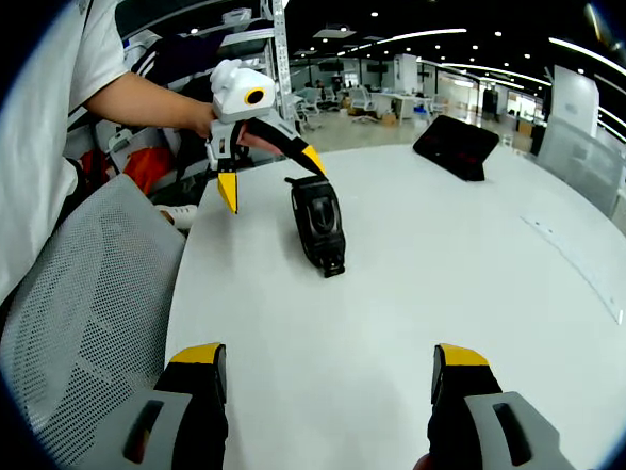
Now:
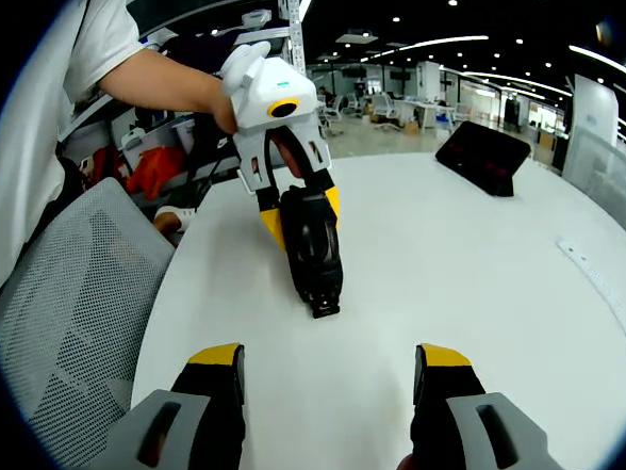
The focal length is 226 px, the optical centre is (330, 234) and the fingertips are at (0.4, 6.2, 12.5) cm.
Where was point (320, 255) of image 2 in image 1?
[328, 227]
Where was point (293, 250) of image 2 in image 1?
[305, 226]
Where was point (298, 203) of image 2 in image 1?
[308, 188]
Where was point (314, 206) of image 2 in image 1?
[320, 189]
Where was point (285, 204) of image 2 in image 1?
[298, 189]
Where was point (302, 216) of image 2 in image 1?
[312, 198]
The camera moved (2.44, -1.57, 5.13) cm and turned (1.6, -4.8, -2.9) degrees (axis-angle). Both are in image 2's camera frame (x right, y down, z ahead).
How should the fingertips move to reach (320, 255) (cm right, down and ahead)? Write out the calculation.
Same point in image 1: (328, 227)
Lens distortion: small
With the camera's turn undone = (328, 227) rotated by (-1.6, 4.8, 2.9) degrees = (347, 234)
Parallax in x = 347 − 320 = 27 px
Pixels from centre = 347 − 330 = 17 px
Depth = (focal length × move right − pixels from centre × move ahead) / parallax = (226 × 2.44 − 17 × 5.13) / 27 = (551.44 − 87.21) / 27 = 464.23 / 27 = 17.2 cm
Right of the camera = (x − centre x) × depth / focal length = (320 − 330) × 17.2 / 226 = -0.8 cm
Down from the camera = (y − centre y) × depth / focal length = (255 − 234) × 17.2 / 226 = 1.6 cm
From the fingertips = (right, down, depth) − fingertips = (-0.8, 1.6, 17.2) − (0.4, 6.2, 12.5) = (-1.2, -4.6, 4.7) cm
Between the fingers? no
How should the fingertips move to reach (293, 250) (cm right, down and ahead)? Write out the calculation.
Same point in image 1: (305, 226)
Lens distortion: small
With the camera's turn undone = (305, 226) rotated by (-1.6, 4.8, 2.9) degrees = (324, 232)
Parallax in x = 324 − 293 = 31 px
Pixels from centre = 324 − 330 = -6 px
Depth = (focal length × move right − pixels from centre × move ahead) / parallax = (226 × 2.44 − (-6) × 5.13) / 31 = (551.44 − (-30.78)) / 31 = 582.22 / 31 = 18.8 cm
Right of the camera = (x − centre x) × depth / focal length = (293 − 330) × 18.8 / 226 = -3.1 cm
Down from the camera = (y − centre y) × depth / focal length = (250 − 234) × 18.8 / 226 = 1.3 cm
From the fingertips = (right, down, depth) − fingertips = (-3.1, 1.3, 18.8) − (0.4, 6.2, 12.5) = (-3.5, -4.9, 6.3) cm
Between the fingers? no
